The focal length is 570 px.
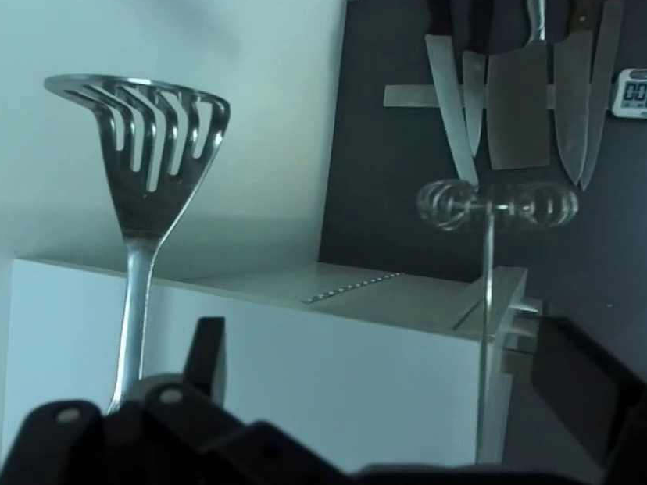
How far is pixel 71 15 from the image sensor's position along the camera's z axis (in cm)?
42.0

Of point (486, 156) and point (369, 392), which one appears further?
point (486, 156)

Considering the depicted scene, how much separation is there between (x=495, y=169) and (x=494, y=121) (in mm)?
70

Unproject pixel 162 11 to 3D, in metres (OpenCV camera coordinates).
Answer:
(-0.149, -0.213, 0.519)

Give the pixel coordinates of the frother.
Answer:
(488,284)

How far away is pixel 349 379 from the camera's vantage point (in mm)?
305

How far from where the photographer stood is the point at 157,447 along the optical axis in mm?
112

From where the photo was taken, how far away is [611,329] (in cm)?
83.9

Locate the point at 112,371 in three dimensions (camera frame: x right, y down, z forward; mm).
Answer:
(-135, 83, 353)

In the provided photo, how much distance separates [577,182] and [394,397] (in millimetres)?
649

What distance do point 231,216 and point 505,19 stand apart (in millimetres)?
508

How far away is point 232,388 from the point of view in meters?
0.328

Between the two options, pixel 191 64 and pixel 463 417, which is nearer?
pixel 463 417

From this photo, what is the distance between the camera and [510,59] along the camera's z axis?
86.1cm

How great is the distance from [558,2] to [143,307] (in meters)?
0.789

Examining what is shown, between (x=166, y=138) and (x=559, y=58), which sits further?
(x=559, y=58)

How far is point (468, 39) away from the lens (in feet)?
2.913

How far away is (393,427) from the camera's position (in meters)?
0.300
